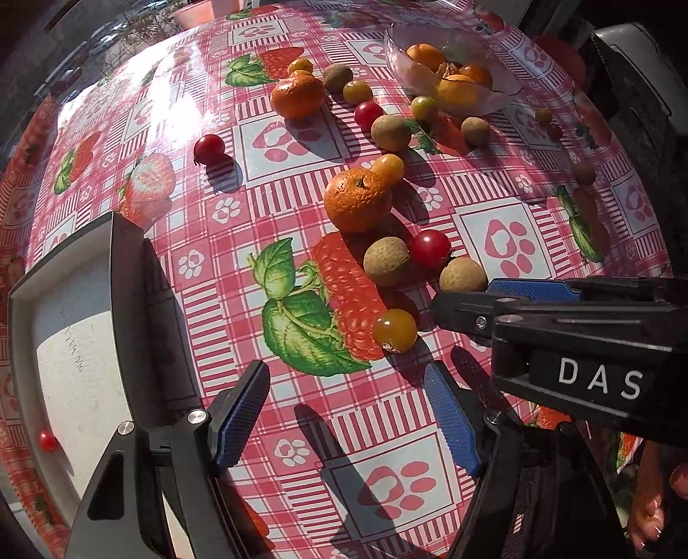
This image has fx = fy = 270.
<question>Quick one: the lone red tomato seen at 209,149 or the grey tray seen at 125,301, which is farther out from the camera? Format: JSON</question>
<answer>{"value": "lone red tomato"}</answer>
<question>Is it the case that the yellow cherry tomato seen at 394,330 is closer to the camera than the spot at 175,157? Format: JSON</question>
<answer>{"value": true}</answer>
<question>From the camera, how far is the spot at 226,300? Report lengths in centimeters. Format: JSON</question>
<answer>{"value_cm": 14.0}</answer>
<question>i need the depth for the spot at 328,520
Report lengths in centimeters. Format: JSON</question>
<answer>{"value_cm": 11.9}</answer>
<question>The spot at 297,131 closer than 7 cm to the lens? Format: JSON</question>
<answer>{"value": false}</answer>
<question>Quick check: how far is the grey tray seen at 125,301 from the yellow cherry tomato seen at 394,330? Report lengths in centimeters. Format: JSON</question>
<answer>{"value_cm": 14.8}</answer>
